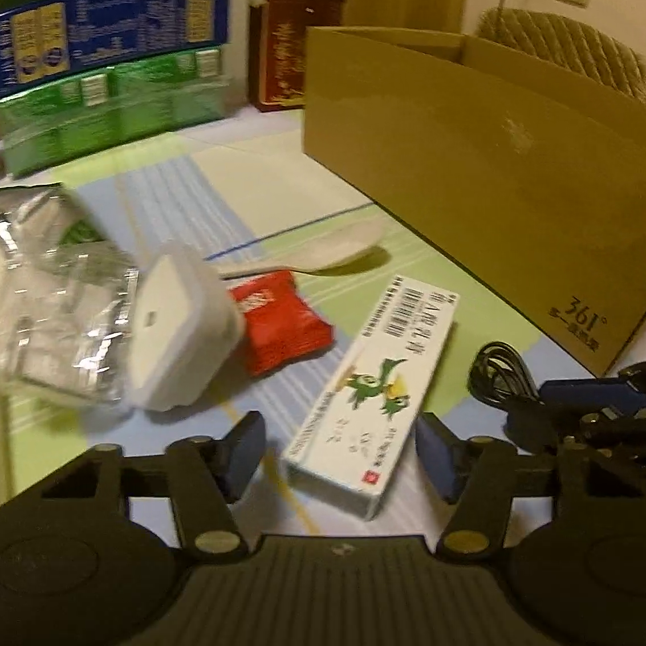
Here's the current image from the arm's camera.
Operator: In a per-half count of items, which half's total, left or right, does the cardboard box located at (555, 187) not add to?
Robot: Left.
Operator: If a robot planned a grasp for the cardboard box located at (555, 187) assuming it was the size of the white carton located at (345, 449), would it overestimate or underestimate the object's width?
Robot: Underestimate.
